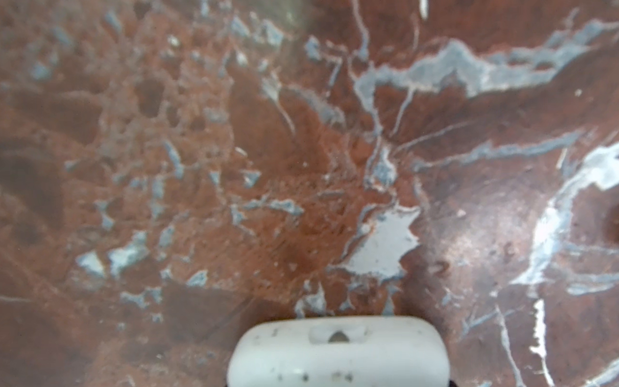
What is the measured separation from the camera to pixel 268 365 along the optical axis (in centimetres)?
7.3

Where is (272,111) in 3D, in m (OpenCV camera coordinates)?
(-0.007, -0.015, 0.069)

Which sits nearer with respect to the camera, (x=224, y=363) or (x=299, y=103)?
(x=299, y=103)

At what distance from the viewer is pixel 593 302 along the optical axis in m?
0.076

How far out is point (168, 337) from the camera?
9.2 cm

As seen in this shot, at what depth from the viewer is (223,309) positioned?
0.087 meters

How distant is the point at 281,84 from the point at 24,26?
0.156 ft

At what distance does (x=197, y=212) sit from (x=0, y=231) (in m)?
0.047

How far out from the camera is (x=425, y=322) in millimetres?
78

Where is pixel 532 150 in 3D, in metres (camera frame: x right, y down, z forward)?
(0.048, -0.009, 0.065)

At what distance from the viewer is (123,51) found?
68 mm

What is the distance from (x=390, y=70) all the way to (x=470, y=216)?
0.036 metres

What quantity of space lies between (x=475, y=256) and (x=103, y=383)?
0.364ft

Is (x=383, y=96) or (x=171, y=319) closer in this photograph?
(x=383, y=96)

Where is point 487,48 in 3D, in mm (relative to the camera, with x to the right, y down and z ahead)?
(35, -26, 60)

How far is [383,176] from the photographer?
0.071m

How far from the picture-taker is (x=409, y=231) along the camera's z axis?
0.074 metres

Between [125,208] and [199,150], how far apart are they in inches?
0.90

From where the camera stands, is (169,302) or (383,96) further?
(169,302)

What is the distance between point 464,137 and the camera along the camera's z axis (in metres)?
0.066

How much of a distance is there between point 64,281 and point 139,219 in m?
0.028
